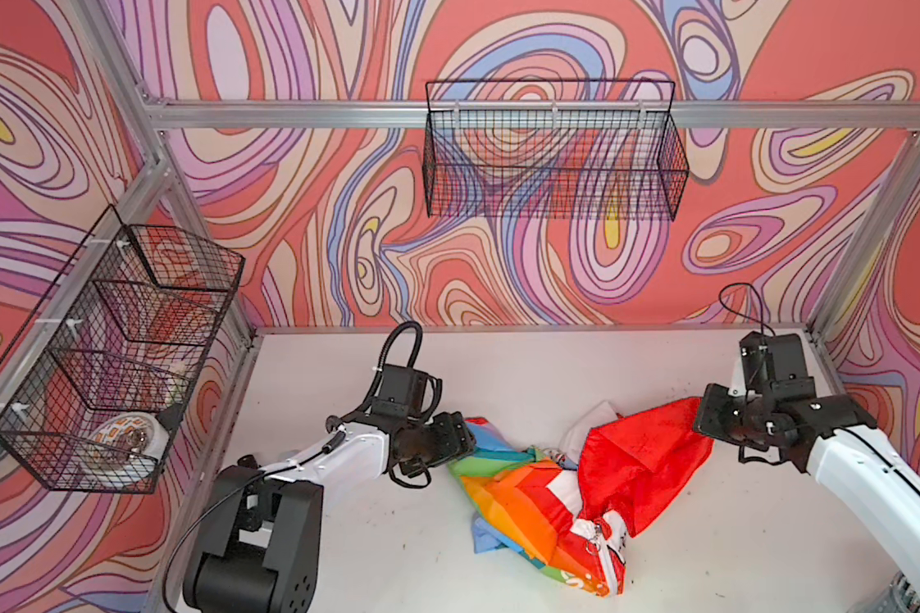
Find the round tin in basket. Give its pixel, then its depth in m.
(129, 443), 0.717 m
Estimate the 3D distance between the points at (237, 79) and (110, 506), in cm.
64.7
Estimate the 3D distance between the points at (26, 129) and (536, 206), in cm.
72.0
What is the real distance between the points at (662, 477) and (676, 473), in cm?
2.0
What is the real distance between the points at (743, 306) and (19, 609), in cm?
125.4
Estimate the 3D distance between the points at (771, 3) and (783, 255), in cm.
45.0
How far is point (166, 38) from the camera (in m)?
0.84
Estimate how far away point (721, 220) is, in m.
1.08
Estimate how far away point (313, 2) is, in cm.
81.9
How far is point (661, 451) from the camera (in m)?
0.86
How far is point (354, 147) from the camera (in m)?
0.97
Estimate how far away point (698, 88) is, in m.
0.91
